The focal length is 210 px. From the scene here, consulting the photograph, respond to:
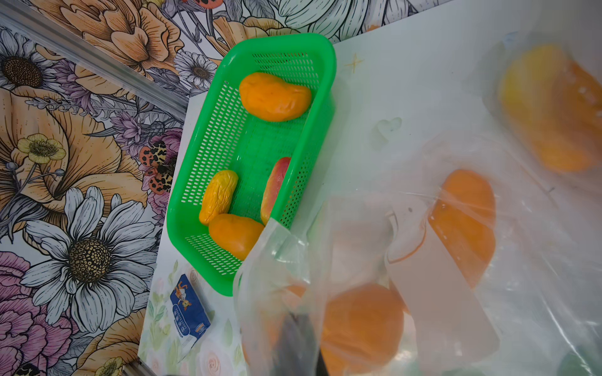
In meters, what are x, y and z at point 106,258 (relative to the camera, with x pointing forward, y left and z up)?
(0.530, 0.477, -0.145)

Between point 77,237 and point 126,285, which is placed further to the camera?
point 126,285

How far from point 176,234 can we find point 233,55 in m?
0.327

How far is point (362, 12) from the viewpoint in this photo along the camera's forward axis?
0.340 meters

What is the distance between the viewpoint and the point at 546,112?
191 millimetres

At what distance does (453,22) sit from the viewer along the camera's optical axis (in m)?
0.291

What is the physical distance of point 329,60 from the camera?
27.3 cm

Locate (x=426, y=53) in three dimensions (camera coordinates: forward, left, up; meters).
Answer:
(0.302, -0.189, 0.192)

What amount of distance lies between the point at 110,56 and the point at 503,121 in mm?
765

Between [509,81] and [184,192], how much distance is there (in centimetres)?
49.9

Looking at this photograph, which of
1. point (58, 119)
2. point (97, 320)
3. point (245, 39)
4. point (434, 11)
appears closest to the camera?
point (434, 11)

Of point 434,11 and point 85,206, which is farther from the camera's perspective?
point 85,206

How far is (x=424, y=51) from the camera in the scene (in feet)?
0.996

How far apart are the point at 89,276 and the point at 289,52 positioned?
0.648 meters

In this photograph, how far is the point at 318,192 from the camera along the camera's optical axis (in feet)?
1.158

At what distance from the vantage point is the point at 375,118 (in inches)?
12.78

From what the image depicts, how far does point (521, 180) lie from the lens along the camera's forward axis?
228 mm

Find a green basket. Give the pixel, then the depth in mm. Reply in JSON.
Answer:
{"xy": [325, 55], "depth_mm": 276}
